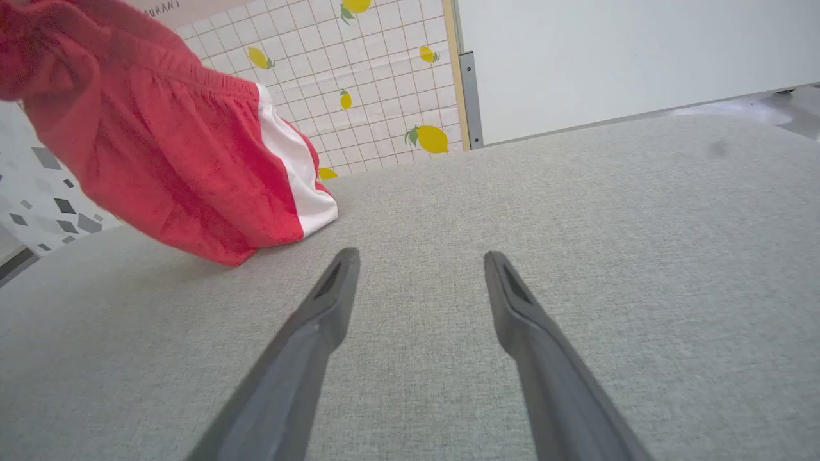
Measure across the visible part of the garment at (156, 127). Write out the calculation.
Actual size ~ 12.1 cm
Edges: (107, 208), (198, 60)
Size in pixels = sqrt((198 - 107)**2 + (208 - 60)**2) = 174 px
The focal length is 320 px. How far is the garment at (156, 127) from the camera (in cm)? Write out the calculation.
Depth = focal length * actual size / size in pixels = 320 * 12.1 / 174 = 22.3 cm
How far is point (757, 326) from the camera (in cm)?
15.0
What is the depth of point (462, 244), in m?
0.239
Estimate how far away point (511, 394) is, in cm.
15.0
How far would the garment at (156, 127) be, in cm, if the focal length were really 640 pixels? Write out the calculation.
Depth = focal length * actual size / size in pixels = 640 * 12.1 / 174 = 44.5 cm
